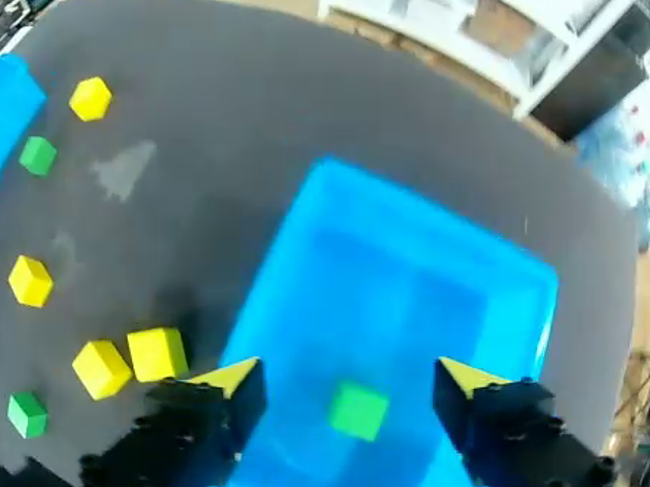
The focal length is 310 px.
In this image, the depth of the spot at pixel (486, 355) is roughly 19.0 centimetres.
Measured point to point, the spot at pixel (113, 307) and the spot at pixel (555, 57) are 161.4 centimetres apart.
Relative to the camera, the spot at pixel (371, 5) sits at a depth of 109.2 centimetres.
